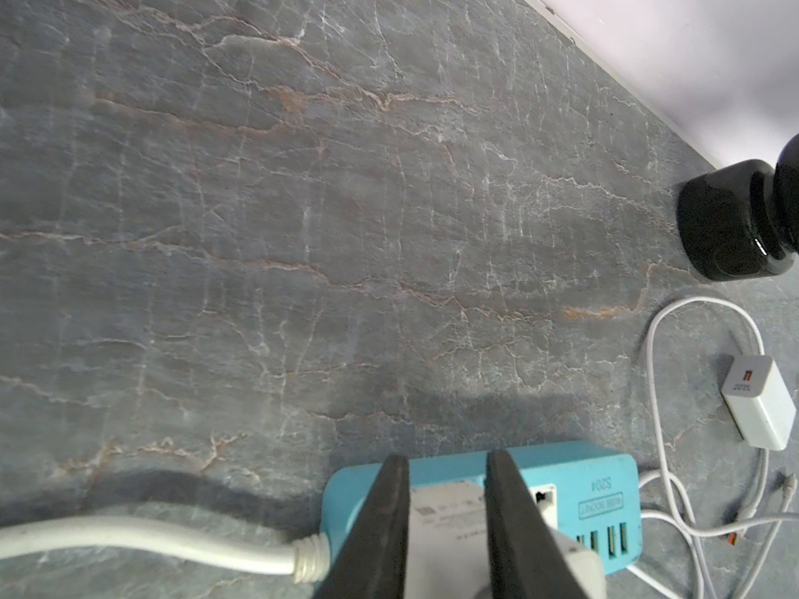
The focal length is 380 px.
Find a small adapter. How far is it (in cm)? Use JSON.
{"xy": [753, 389], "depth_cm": 30.2}
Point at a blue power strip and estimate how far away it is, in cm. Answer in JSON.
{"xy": [588, 476], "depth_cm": 18.1}
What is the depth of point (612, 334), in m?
0.259
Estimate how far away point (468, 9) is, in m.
0.239
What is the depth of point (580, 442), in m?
0.212
